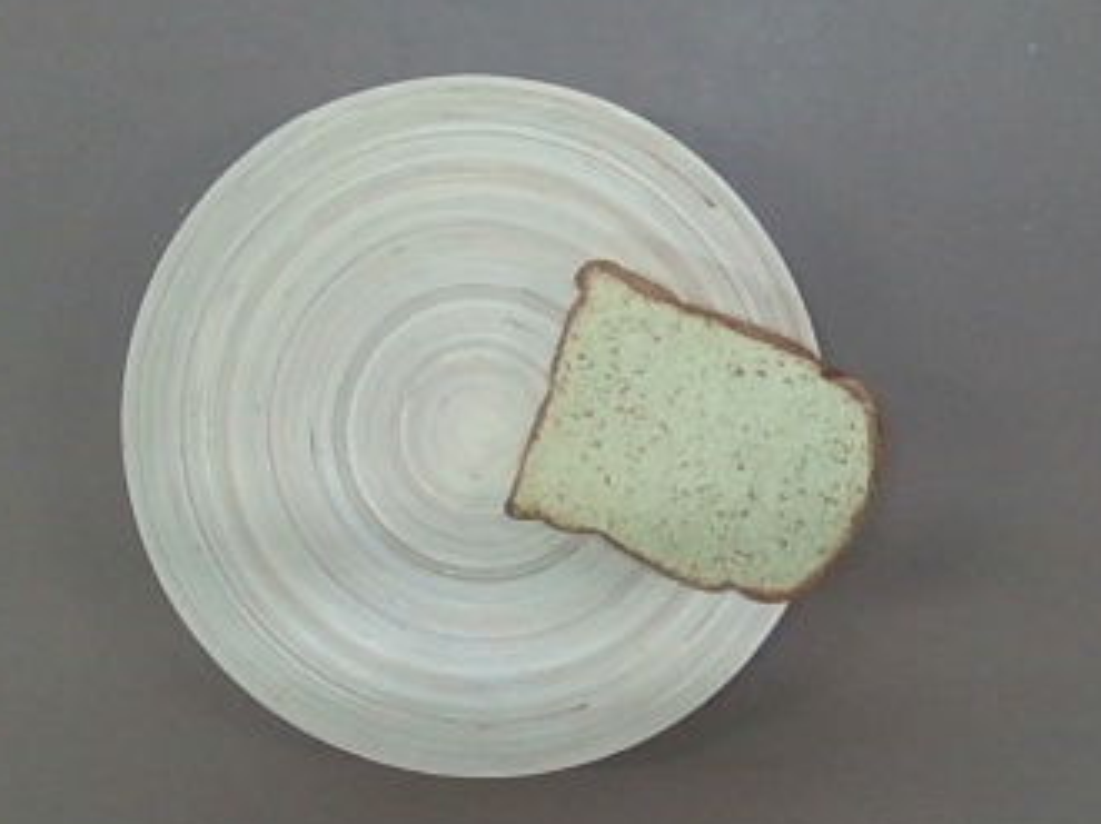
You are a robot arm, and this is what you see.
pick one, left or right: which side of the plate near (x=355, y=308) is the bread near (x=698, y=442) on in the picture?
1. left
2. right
2
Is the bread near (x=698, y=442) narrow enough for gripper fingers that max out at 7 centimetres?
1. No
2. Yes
1
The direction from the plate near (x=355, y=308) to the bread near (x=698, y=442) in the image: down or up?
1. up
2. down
2
